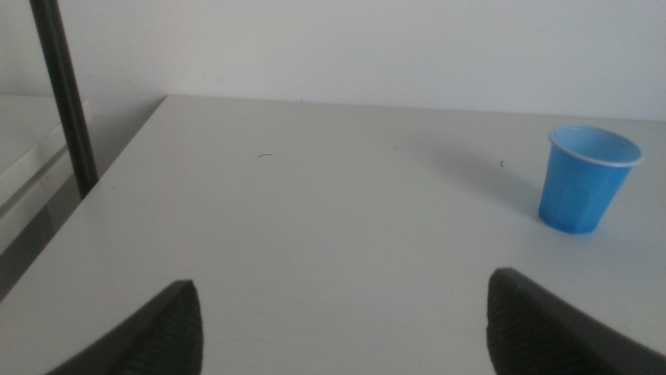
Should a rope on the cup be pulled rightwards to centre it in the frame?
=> no
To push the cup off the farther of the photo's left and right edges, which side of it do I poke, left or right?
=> right
